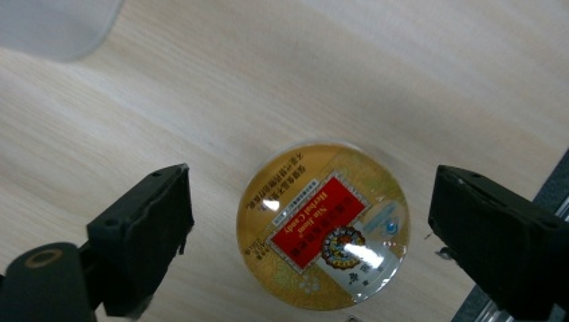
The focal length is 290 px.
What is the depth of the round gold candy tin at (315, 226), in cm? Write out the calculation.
Physical span ≈ 6.8 cm
Edges: (238, 226), (408, 226)
Span in pixels = 408 − 238 = 170 px
Distance = focal length × physical span / span in pixels = 290 × 6.8 / 170 = 11.6 cm
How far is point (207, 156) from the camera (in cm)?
13.9
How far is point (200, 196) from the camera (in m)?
0.141
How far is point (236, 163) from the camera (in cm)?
13.9
